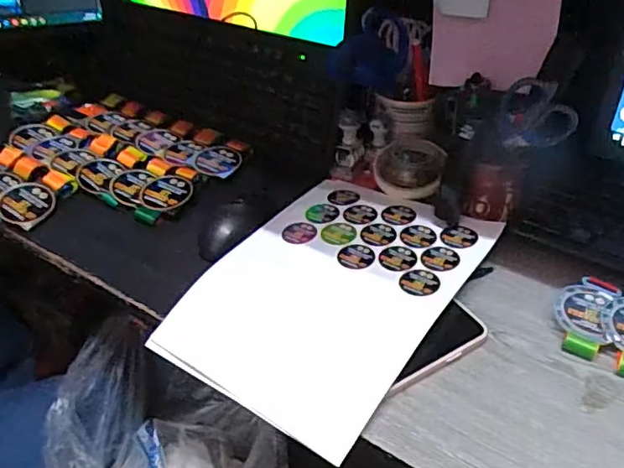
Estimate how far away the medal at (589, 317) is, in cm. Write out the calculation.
Endpoints: (590, 276), (590, 360)
Actual size ≈ 7.6 cm
Size in the image = 360 - 276 = 84 px
Focal length ≈ 570 px
Depth = focal length · actual size / size in the image = 570 · 7.6 / 84 = 51.6 cm
